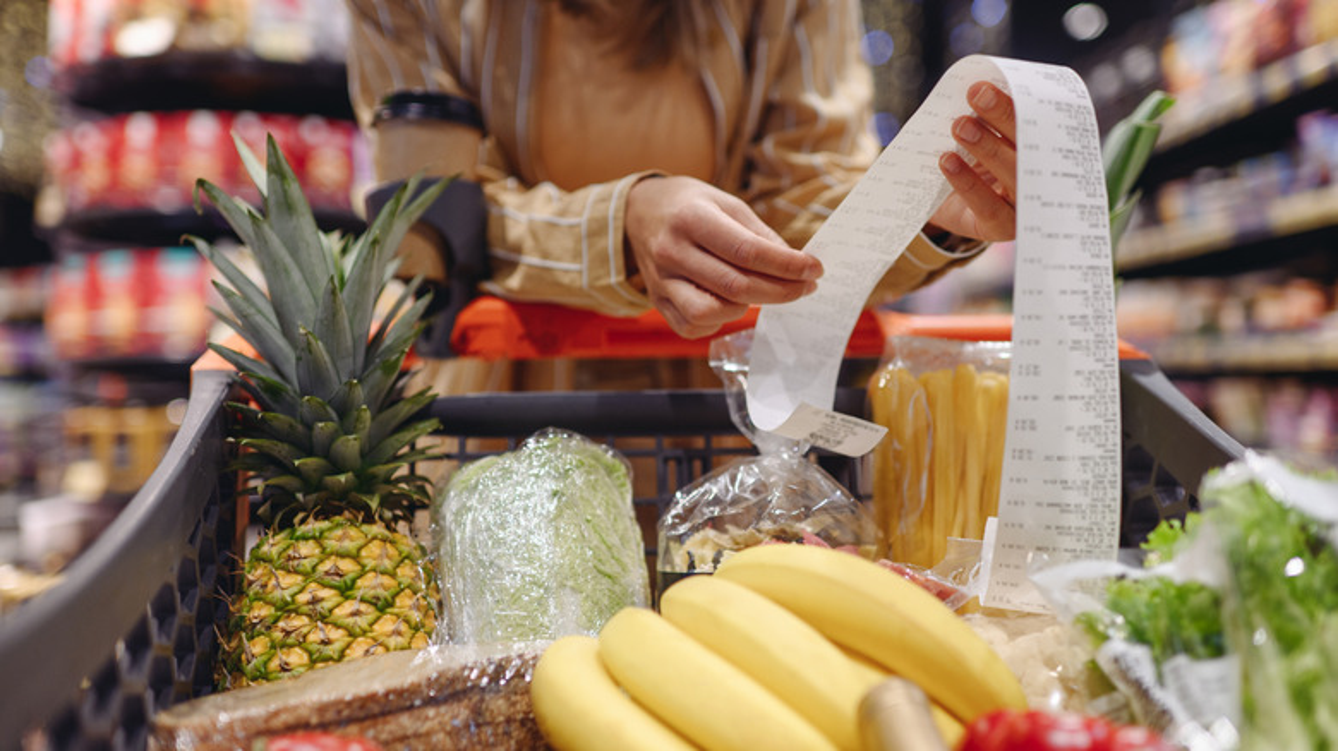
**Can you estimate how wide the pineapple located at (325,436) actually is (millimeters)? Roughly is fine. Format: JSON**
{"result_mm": 125}

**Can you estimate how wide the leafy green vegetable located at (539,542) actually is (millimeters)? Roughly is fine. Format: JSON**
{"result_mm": 134}

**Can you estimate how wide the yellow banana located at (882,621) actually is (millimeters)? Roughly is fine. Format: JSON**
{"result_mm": 37}

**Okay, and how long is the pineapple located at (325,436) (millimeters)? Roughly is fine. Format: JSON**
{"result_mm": 325}

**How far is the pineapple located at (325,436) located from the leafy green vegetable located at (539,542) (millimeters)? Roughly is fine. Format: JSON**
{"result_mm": 149}

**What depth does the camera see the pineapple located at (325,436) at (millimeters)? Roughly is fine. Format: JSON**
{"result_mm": 748}

